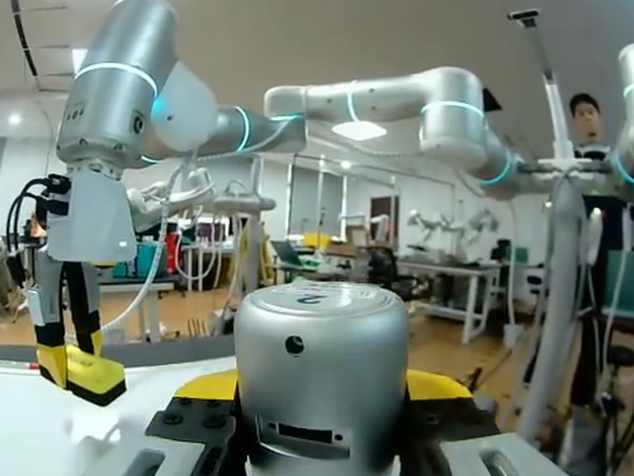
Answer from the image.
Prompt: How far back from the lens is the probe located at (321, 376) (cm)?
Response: 6.3 cm.

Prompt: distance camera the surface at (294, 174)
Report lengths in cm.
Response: 516.3 cm.

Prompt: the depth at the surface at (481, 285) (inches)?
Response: 114.1 in.

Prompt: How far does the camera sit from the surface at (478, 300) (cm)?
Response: 290.3 cm.

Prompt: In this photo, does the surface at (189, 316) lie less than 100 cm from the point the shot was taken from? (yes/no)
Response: No.

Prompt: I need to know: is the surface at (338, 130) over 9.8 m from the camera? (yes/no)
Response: No.

